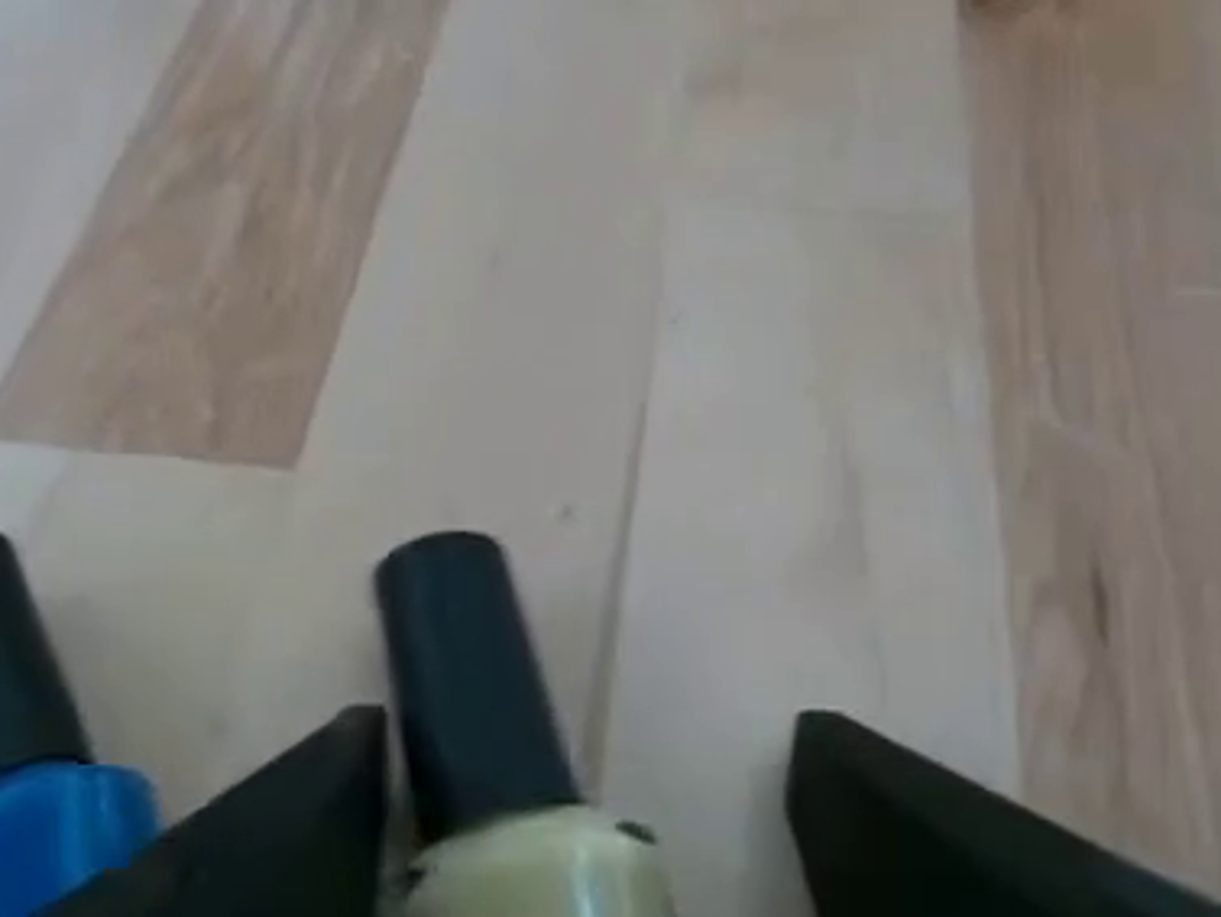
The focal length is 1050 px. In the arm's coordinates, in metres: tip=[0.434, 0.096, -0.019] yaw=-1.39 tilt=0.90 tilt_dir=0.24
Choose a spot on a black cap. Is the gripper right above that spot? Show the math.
Black cap: pixel (480, 685)
Where the gripper would land: (596, 753)
Offset right in the picture: about -0.010 m
Offset up in the picture: about 0.001 m
Picture right, in the arm's axes = (cos(yaw), sin(yaw)) = (cos(-1.39), sin(-1.39)) = (0.180, -0.984)
Picture up, in the arm's axes = (-sin(yaw), cos(yaw)) = (0.984, 0.180)
Move = offset right * picture right + offset up * picture up = -0.010 * (0.180, -0.984) + 0.001 * (0.984, 0.180) = (-0.001, 0.010) m
New position = tip + move = (0.434, 0.096) + (-0.001, 0.010) = (0.433, 0.106) m
Distance to move = sqrt((-0.001)^2 + 0.010^2) = 0.010 m
Lined up (within 0.02 m)? 0.010 < 0.02, so yes
